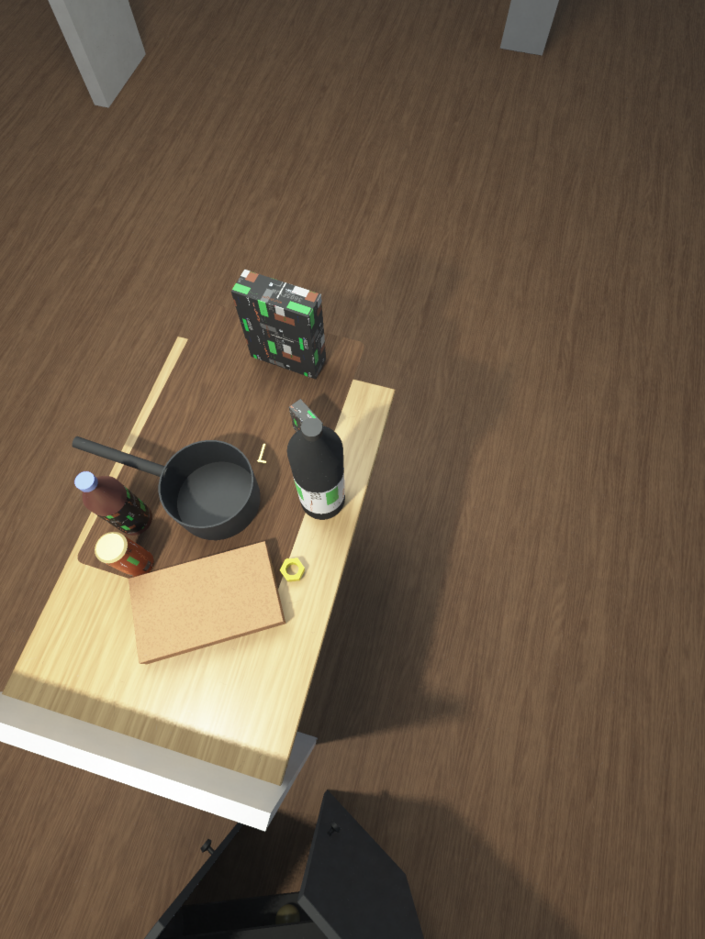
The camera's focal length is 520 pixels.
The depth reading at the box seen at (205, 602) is 91.6 centimeters.
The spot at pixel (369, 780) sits 157.6 centimeters from the camera.
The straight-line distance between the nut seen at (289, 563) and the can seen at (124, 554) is 28.2 centimeters.
